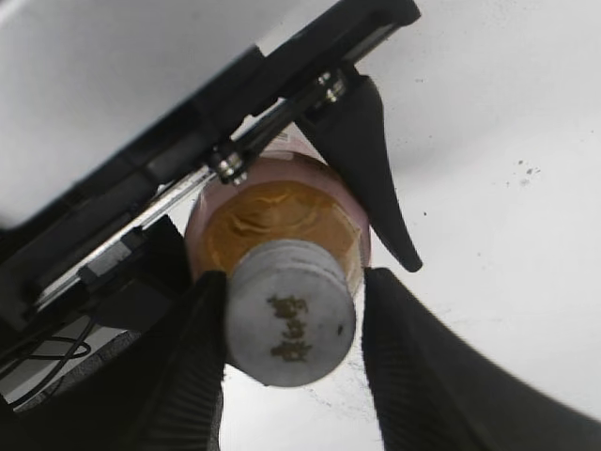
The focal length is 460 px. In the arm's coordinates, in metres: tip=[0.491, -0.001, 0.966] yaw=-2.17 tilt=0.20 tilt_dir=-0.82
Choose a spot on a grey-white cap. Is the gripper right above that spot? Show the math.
Grey-white cap: at (292, 324)
Going straight down, the gripper lands at: (298, 305)
Offset right in the picture ≈ -0.003 m
Offset up in the picture ≈ 0.006 m (as if seen from straight overhead; perspective puts the point's pixel below the landing spot)
Picture right, in the arm's axes = (cos(yaw), sin(yaw)) = (cos(-2.17), sin(-2.17)) = (-0.564, -0.826)
Picture up, in the arm's axes = (-sin(yaw), cos(yaw)) = (0.826, -0.564)
Move = offset right × picture right + offset up × picture up = -0.003 × (-0.564, -0.826) + 0.006 × (0.826, -0.564) = (0.007, -0.001) m
Goal = tip + move = (0.491, -0.001) + (0.007, -0.001) = (0.498, -0.002) m
Length of the move = √(0.007² + (-0.001)²) = 0.007 m
Lined up (within 0.02 m)? 0.007 < 0.02, so yes
